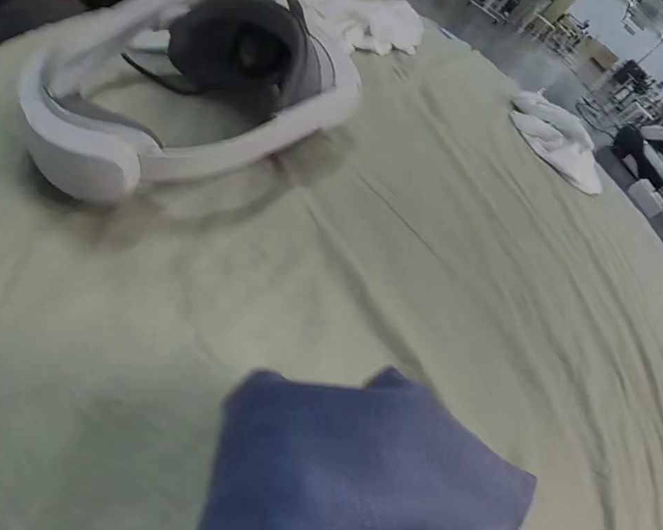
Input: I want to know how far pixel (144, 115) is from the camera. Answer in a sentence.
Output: Looking through the camera, pixel (144, 115) is about 32.2cm away.
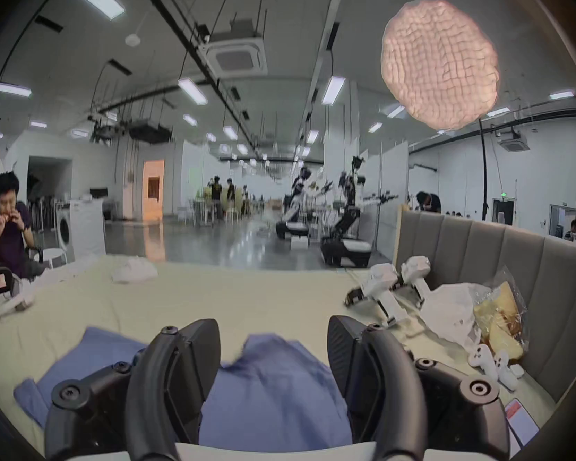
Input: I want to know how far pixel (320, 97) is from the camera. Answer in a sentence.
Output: Looking through the camera, pixel (320, 97) is about 559.7cm away.
